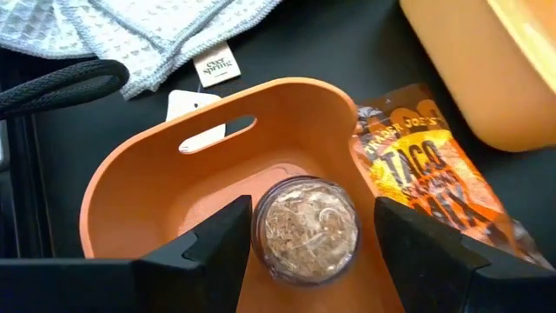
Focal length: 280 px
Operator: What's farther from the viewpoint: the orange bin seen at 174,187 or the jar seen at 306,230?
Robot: The orange bin
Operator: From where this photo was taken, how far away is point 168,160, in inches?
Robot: 5in
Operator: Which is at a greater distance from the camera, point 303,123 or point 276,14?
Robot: Point 276,14
